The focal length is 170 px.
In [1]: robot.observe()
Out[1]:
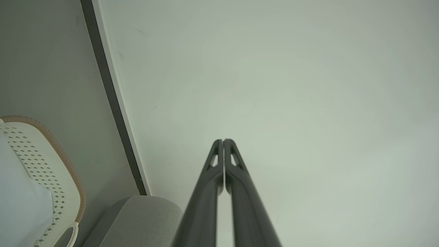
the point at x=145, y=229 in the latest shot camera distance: 57 cm
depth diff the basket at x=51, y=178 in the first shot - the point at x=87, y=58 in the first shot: -20 cm
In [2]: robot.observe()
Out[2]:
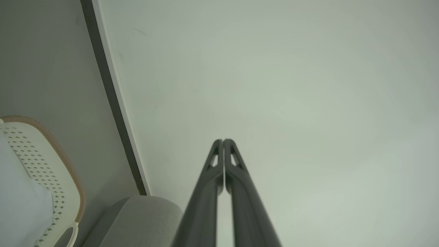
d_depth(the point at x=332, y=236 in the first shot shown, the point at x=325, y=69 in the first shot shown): 51 cm
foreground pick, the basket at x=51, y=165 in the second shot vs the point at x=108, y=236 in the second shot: the basket at x=51, y=165 in the second shot
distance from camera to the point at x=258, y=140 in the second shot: 76 cm
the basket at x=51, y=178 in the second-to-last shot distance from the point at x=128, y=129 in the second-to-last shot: 38 cm
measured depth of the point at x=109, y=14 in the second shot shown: 54 cm
